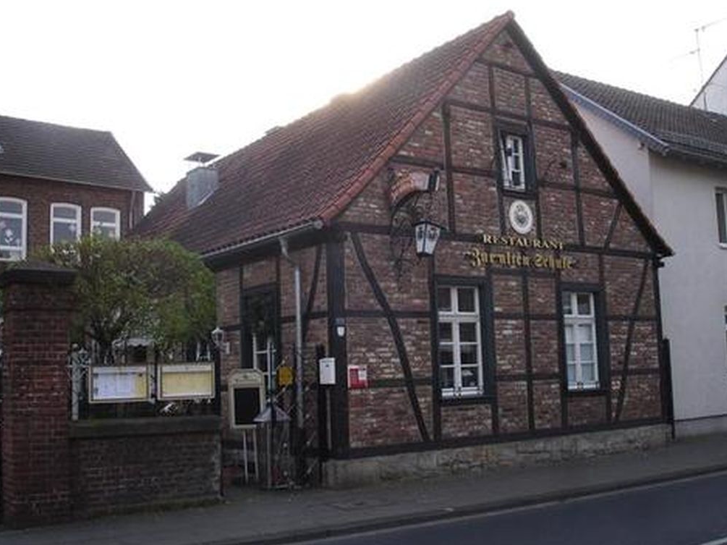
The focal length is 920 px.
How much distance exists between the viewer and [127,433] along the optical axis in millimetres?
11221

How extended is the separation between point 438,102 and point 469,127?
2.81ft

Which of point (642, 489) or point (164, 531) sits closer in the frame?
point (164, 531)

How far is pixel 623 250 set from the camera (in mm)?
18463

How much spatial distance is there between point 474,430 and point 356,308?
3059 mm

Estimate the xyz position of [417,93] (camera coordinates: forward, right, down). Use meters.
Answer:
(16.16, 0.96, -3.15)

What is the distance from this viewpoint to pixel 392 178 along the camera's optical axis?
1462 cm

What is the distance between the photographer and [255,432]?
14.6 m

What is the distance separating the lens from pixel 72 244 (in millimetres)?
12570

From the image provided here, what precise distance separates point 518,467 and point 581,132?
6.71 m

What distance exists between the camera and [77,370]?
11.4 meters

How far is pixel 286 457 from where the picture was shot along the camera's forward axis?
1386cm

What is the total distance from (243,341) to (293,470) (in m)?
3.27

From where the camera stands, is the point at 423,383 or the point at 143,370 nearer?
the point at 143,370

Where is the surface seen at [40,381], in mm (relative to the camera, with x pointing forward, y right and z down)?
(10664, -3766, 1272)

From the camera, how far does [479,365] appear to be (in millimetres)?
15598

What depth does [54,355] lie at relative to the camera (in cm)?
1080

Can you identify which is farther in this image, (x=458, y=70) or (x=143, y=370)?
(x=458, y=70)

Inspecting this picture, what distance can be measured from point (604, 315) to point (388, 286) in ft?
18.1

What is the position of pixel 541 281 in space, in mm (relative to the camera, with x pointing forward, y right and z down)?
(16616, 3226, 157)

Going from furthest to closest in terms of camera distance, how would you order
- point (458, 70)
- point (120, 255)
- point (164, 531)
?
point (458, 70)
point (120, 255)
point (164, 531)

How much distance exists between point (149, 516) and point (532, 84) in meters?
10.6

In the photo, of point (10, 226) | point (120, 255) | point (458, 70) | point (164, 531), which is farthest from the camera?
point (10, 226)
